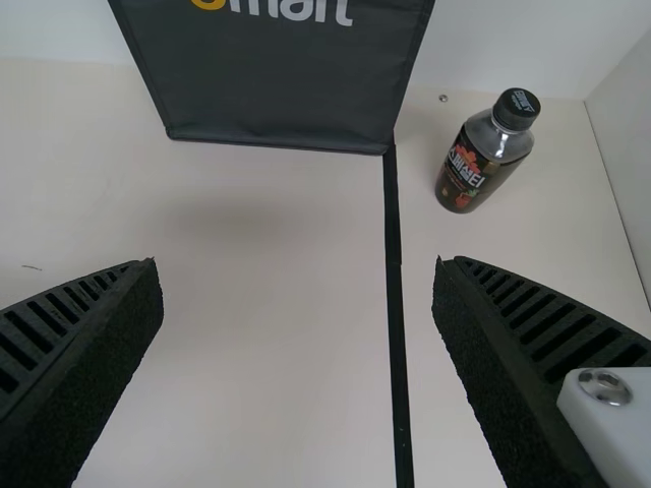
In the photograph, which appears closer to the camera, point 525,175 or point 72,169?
point 72,169

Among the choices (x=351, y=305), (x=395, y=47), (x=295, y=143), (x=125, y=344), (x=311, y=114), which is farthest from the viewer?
(x=295, y=143)

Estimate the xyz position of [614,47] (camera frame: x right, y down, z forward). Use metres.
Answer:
(0.381, -0.259, 0.522)

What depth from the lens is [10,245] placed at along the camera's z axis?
0.450m

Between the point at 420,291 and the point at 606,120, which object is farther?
the point at 606,120

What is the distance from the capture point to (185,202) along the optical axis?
1.597ft

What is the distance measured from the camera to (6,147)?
504 millimetres

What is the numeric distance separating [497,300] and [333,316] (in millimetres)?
355

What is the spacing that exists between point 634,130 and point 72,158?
719 mm

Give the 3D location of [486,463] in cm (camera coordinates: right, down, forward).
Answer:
(15.8, 21.6, 38.9)

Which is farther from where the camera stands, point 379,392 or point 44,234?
point 44,234

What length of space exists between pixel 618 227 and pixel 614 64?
0.227m

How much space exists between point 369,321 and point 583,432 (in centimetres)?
38.7

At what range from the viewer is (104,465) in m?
0.366

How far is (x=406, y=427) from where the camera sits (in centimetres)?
39.8

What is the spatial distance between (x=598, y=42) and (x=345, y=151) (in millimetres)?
360

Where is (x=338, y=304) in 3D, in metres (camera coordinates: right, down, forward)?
(0.013, 0.068, 0.447)

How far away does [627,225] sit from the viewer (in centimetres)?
51.4

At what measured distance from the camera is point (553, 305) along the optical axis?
8.4cm

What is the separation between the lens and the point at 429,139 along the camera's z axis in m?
0.554

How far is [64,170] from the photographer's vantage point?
49.5cm

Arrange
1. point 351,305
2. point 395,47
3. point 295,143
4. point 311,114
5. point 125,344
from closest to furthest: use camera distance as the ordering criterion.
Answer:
point 125,344 < point 395,47 < point 351,305 < point 311,114 < point 295,143

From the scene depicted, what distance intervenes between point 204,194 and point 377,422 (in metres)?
0.327
